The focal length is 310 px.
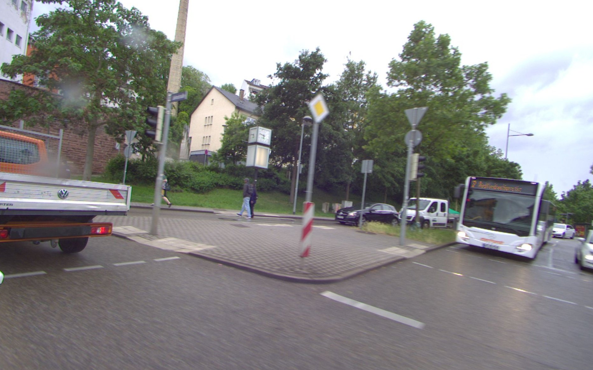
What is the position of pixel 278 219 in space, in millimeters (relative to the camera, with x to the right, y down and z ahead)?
(-960, 1834, 17018)

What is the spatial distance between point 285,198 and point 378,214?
10877mm

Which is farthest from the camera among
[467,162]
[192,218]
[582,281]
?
[467,162]

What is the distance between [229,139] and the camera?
1110 inches

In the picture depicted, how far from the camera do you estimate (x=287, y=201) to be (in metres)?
26.5

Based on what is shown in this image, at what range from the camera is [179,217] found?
13.1m

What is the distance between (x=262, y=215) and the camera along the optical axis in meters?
18.2

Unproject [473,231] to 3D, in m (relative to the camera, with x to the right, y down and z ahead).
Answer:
(6.81, 1.73, 11.97)

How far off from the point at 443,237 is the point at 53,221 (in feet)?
48.0

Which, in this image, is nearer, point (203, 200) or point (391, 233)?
point (391, 233)

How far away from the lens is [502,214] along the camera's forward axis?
16.6 m

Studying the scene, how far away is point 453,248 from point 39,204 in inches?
527

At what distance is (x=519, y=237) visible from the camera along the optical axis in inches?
437

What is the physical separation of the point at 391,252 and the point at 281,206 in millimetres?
15730

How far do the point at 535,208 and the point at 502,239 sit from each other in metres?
2.20

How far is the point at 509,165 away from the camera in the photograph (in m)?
32.1

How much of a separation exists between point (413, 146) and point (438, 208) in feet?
37.7

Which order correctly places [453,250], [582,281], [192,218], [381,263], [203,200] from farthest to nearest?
[203,200] → [192,218] → [453,250] → [582,281] → [381,263]

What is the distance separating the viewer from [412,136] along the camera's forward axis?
11.0m

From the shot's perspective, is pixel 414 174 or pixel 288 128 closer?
pixel 414 174

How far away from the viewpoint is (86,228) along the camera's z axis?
4788mm

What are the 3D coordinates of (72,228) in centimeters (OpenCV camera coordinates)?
(-334, 63, 462)

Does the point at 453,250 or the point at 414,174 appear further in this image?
the point at 453,250
